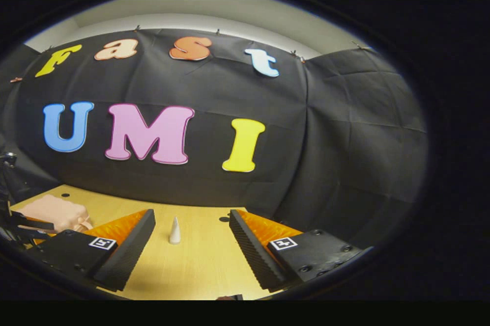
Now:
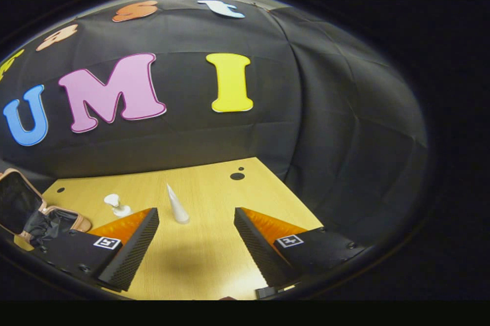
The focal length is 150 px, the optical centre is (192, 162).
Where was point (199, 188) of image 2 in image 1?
[193, 224]
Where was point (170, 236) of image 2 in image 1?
[160, 253]
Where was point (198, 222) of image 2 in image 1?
[187, 246]
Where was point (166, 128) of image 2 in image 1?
[182, 173]
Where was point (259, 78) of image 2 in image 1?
[266, 145]
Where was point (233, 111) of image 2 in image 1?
[237, 171]
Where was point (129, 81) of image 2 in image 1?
[167, 130]
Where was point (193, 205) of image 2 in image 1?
[186, 235]
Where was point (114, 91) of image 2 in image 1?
[153, 135]
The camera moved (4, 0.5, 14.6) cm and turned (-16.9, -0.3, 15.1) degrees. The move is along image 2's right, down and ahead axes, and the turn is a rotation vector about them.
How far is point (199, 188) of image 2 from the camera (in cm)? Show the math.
Match in image 1: (193, 224)
Lens distortion: too large to triangulate
Depth ~ 50.0 cm
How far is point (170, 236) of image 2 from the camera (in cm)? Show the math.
Match in image 1: (160, 253)
Lens distortion: too large to triangulate
Depth ~ 32.9 cm
